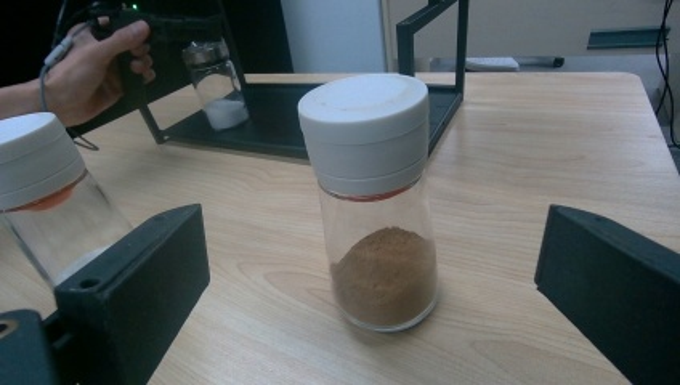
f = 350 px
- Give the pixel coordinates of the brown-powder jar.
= 372,199
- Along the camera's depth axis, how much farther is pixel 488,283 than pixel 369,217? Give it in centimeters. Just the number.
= 7.3
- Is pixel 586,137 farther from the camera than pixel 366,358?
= Yes.
